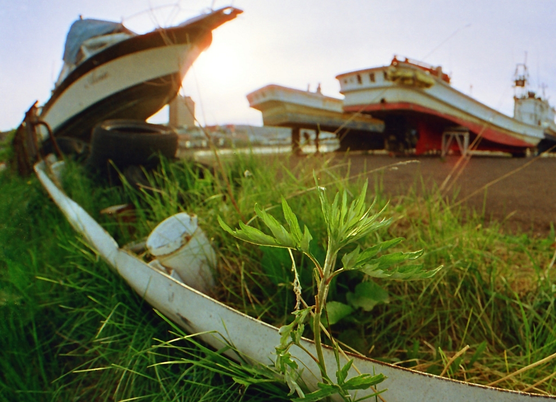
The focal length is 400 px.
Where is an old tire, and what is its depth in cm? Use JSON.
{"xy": [130, 144], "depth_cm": 470.4}
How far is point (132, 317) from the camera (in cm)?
297.7
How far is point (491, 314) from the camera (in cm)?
285.5
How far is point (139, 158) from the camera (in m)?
4.77
